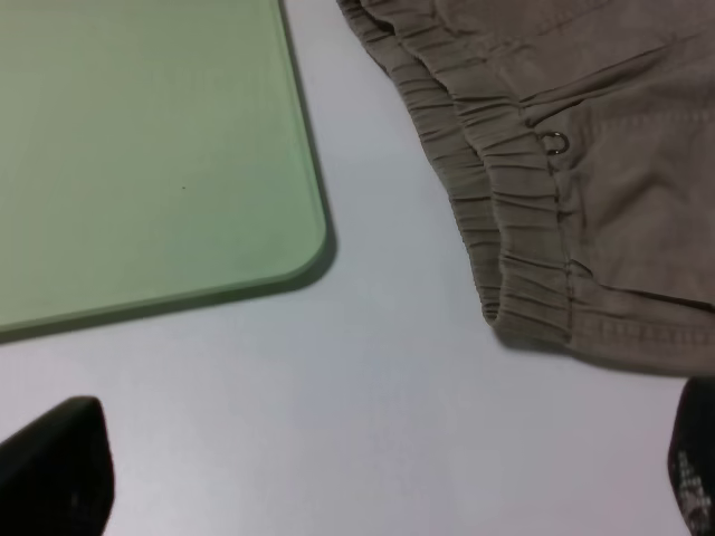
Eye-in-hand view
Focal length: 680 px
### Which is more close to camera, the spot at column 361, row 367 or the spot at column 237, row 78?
the spot at column 361, row 367

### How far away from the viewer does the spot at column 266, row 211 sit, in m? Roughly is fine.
0.44m

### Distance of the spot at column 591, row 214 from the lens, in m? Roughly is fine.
0.41m

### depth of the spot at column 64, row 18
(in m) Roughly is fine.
0.53m

